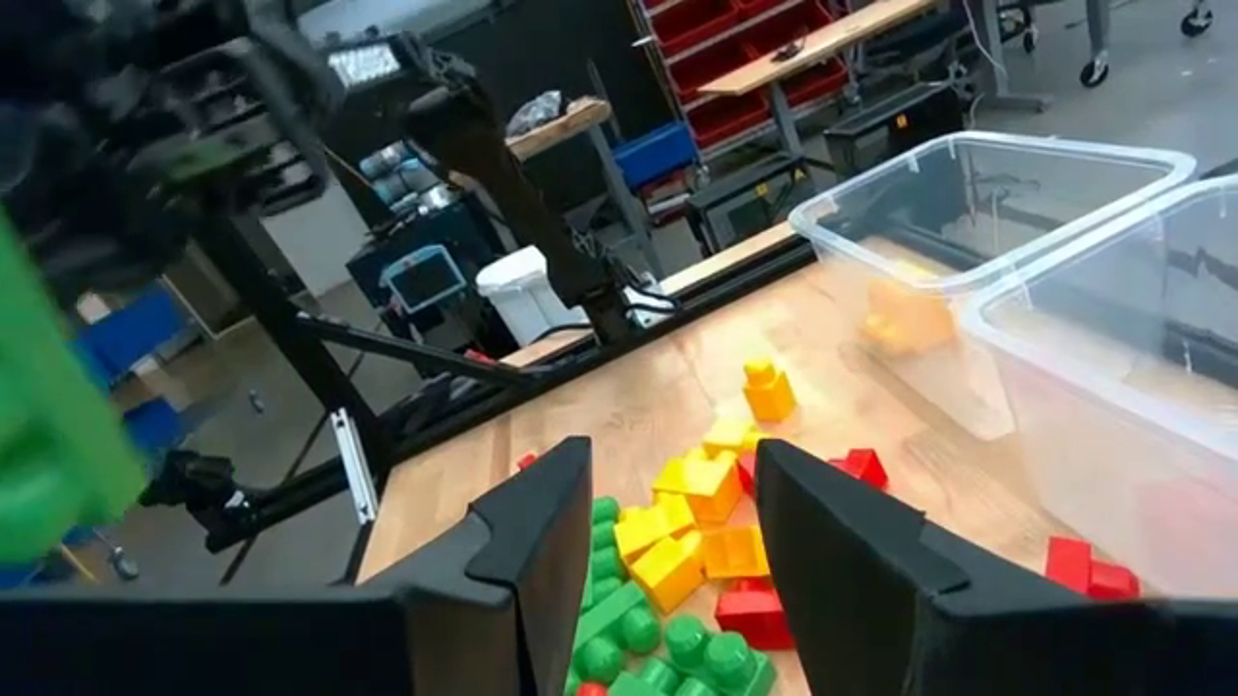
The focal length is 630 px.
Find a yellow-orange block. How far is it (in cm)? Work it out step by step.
Position in the image: (732, 548)
Endpoints: (732, 527), (737, 577)
Apparent size = √((737 - 732)² + (577 - 527)²) = 50 px
Physical size ≈ 3.5 cm
Depth = focal length · physical size / apparent size = 630 · 3.5 / 50 = 44.1 cm
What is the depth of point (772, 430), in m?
0.578
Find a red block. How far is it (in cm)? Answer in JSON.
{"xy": [749, 615], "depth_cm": 39.1}
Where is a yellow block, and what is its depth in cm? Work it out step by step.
Position in the image: (668, 573)
Endpoints: (647, 592), (694, 552)
Apparent size = √((694 - 647)² + (592 - 552)²) = 62 px
Physical size ≈ 4.5 cm
Depth = focal length · physical size / apparent size = 630 · 4.5 / 62 = 45.7 cm
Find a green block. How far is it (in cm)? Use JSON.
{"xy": [716, 658], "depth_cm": 36.9}
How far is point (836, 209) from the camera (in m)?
0.602
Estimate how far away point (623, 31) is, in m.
4.342
